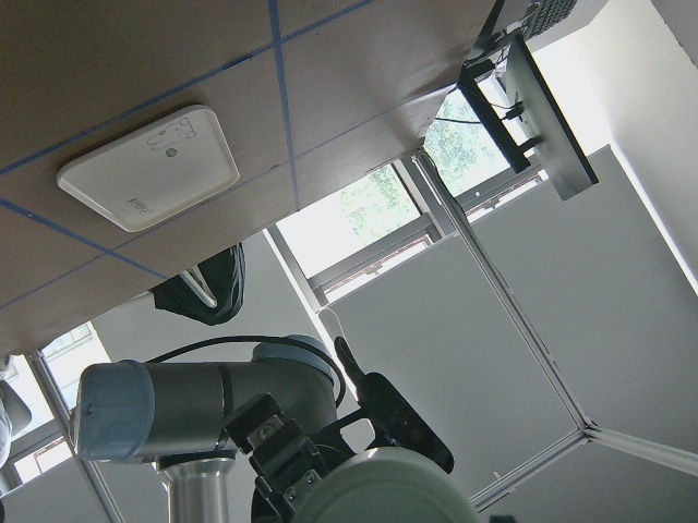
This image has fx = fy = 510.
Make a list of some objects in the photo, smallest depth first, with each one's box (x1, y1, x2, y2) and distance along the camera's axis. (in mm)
- white plastic tray: [58, 106, 240, 232]; 774 mm
- black computer monitor: [504, 34, 598, 200]; 1055 mm

